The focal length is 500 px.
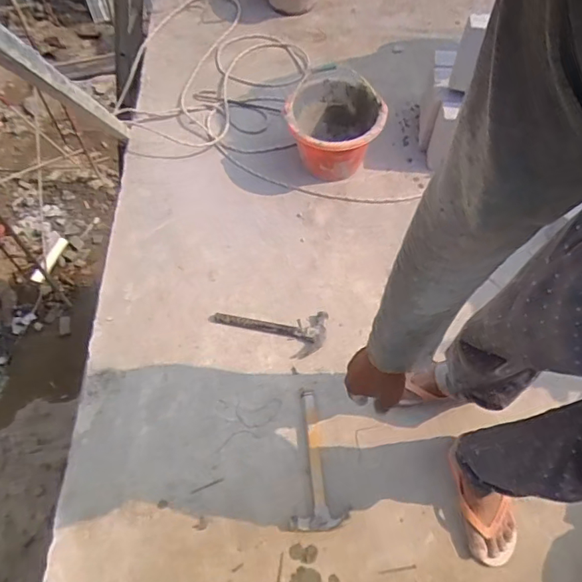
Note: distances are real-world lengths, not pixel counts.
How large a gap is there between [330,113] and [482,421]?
102.7 cm

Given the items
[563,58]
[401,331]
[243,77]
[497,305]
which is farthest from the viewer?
[243,77]

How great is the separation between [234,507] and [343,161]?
991 millimetres

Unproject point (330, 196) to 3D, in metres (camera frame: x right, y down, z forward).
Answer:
(0.122, -0.293, 1.545)

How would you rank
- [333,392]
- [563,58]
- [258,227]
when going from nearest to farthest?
[563,58] → [333,392] → [258,227]

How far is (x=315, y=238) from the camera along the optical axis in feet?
4.872

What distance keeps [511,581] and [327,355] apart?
1.990 ft

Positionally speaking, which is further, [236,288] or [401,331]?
[236,288]

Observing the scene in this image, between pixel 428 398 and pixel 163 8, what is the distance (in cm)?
200.7

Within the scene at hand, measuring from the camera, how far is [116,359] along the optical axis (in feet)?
4.197

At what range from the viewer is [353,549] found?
103.4 centimetres

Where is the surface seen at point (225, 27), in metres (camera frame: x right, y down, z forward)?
(-0.272, -1.095, 2.074)

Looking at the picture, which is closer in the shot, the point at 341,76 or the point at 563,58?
the point at 563,58

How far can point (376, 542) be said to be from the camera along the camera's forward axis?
1.041 metres

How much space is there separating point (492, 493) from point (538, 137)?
0.931 meters

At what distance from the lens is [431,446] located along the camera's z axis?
1.154 m

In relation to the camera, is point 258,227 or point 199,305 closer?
point 199,305

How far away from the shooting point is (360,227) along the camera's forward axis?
1.489 metres

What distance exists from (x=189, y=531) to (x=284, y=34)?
6.002ft

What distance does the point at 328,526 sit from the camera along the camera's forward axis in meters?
1.050

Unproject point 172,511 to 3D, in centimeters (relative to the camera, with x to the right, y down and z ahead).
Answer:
(-25.9, 48.2, 108.8)

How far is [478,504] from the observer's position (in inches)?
40.21

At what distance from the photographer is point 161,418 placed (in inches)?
47.13
